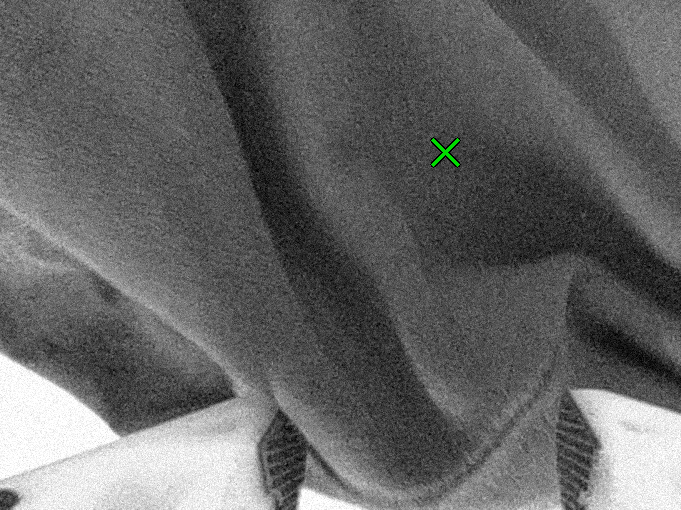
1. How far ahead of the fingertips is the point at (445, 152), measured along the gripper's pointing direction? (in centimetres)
7.8
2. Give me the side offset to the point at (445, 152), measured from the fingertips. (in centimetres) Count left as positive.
-0.4
